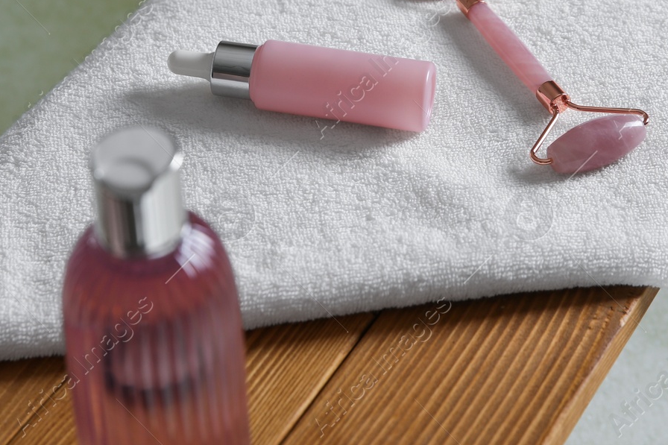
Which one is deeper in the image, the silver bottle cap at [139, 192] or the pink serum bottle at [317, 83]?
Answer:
the pink serum bottle
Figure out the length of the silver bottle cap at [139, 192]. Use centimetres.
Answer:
around 4cm
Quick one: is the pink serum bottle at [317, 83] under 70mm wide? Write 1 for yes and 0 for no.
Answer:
1
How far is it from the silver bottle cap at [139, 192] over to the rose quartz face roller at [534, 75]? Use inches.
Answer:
around 10in
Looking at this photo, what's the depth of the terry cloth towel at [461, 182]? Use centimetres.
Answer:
around 74cm
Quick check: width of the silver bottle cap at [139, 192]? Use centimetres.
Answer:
around 3cm
